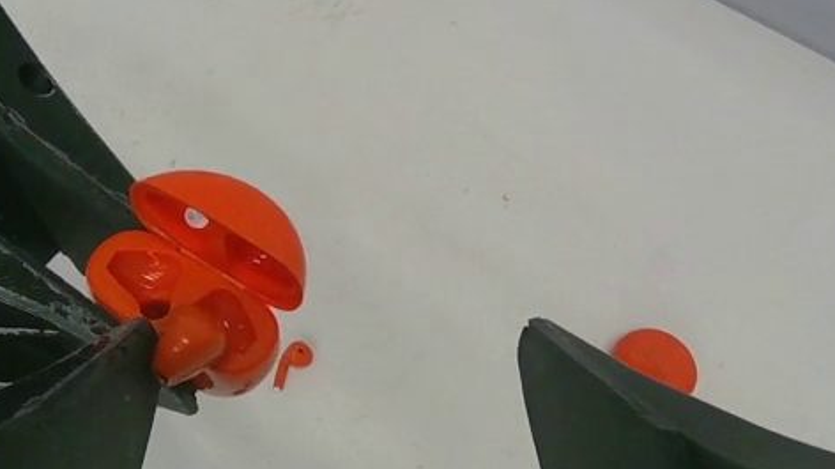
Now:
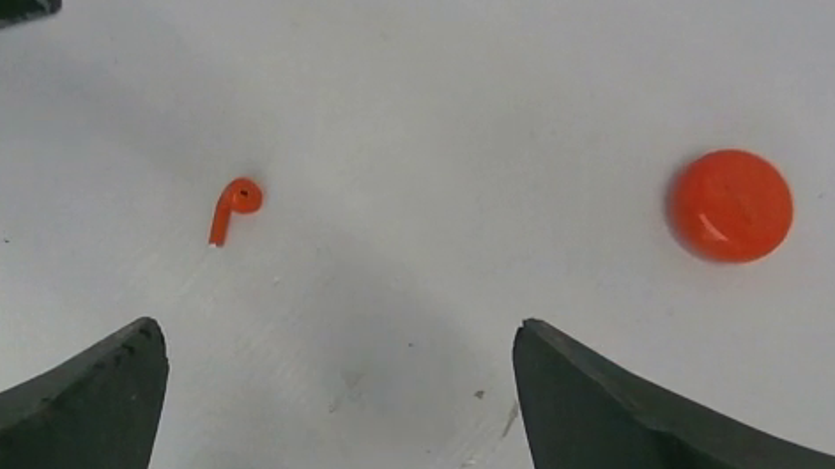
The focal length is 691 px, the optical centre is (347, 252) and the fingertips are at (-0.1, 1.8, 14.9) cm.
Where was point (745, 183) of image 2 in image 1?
[659, 351]
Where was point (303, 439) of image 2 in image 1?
out of view
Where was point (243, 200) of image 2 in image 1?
[299, 356]
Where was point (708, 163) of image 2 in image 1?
[633, 337]
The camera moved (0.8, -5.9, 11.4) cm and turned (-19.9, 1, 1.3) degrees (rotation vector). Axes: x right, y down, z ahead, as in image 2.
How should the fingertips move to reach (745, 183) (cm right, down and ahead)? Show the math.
In image 1: (659, 351)
Lens distortion: small
Corrected for the turn = (659, 351) rotated by (19.9, -1, -1.3) degrees = (648, 101)
Disparity in x = 648 − 745 = -97 px
Pixels from centre = 648 − 347 = 301 px
Depth = (focal length × move right − pixels from centre × move ahead) ÷ disparity = (691 × 0.8 − 301 × 11.4) ÷ (-97) = (552.8 − 3431.4) ÷ (-97) = -2878.6 ÷ (-97) = 29.7 cm
Right of the camera ≈ 17.3 cm
Down from the camera ≈ -3.0 cm
From the fingertips = (right, down, depth) − fingertips = (17.3, -3.0, 29.7) − (-0.1, 1.8, 14.9) = (17.4, -4.8, 14.8) cm
Would closing now pinch that exact spot? no
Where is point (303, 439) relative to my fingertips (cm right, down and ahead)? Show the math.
In image 1: out of view, so can't triangulate
Depth ≈ 28.4 cm
Right of the camera = (x − centre x) × depth ÷ focal length = (303 − 347) × 28.4 ÷ 691 = -1.8 cm
Down from the camera = (y − centre y) × depth ÷ focal length = (439 − 252) × 28.4 ÷ 691 = 7.7 cm
From the fingertips = (right, down, depth) − fingertips = (-1.8, 7.7, 28.4) − (-0.1, 1.8, 14.9) = (-1.7, 5.9, 13.5) cm
Would closing now pinch that exact spot? no
